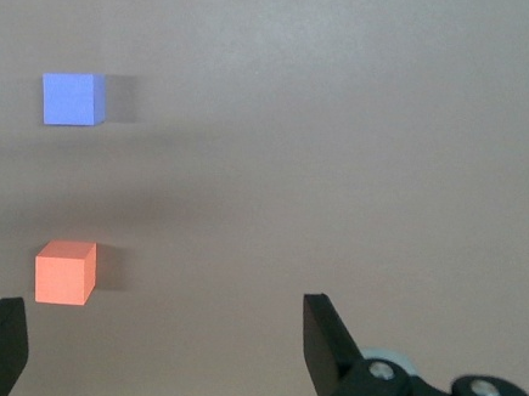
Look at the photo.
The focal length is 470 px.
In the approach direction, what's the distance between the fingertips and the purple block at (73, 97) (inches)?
15.7 inches.
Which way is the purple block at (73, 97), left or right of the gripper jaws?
Left.
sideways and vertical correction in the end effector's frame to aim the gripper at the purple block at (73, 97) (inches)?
Left: 5.1 inches and up: 2.2 inches.
